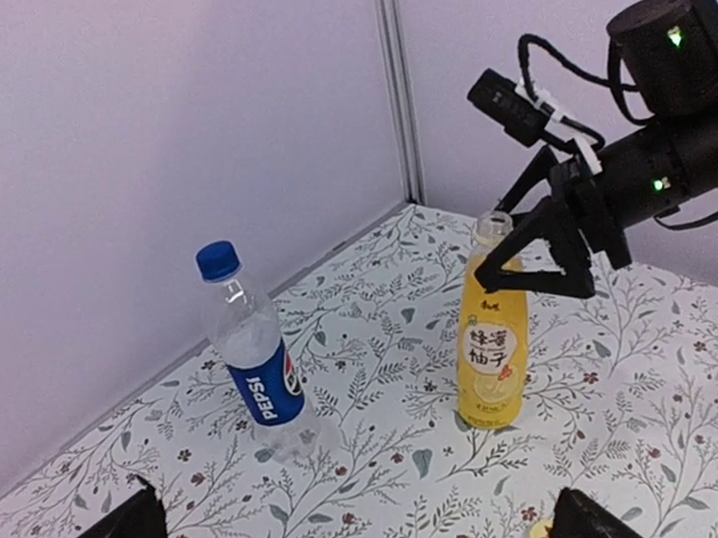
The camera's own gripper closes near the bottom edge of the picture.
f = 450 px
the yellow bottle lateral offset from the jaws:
Right 10.6 centimetres.
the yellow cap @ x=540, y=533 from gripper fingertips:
30.9 centimetres.
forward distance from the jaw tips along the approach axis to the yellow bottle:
24.3 centimetres.
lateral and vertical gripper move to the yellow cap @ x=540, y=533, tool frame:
Right 15.1 centimetres / down 23.0 centimetres.
